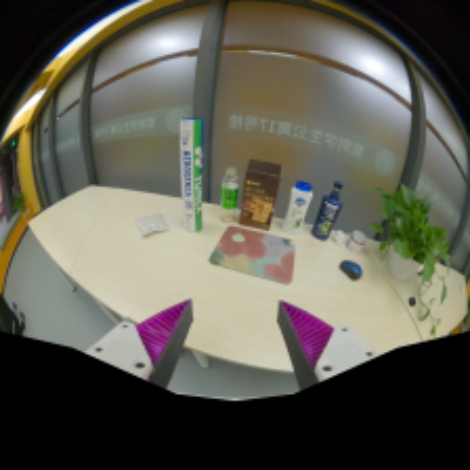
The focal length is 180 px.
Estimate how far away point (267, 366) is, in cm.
31.3
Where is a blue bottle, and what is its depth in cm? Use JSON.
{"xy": [330, 208], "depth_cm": 58.8}
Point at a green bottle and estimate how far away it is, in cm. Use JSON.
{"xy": [229, 196], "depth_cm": 64.0}
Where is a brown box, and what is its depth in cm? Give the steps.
Location: (261, 194)
Endpoints: (244, 190), (276, 197)
Span in pixels = √((276 − 244)² + (197 − 190)²) = 33 px
Actual span ≈ 11.4 cm
Distance from the camera = focal length × actual span / span in pixels = 180 × 11.4 / 33 = 62.2 cm
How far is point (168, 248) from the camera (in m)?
0.574
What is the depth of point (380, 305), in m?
0.426
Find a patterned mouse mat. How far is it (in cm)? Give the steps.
Location: (250, 252)
Endpoints: (219, 242), (291, 263)
Span in pixels = √((291 − 219)² + (263 − 242)²) = 75 px
Actual span ≈ 24.8 cm
Distance from the camera = focal length × actual span / span in pixels = 180 × 24.8 / 75 = 59.5 cm
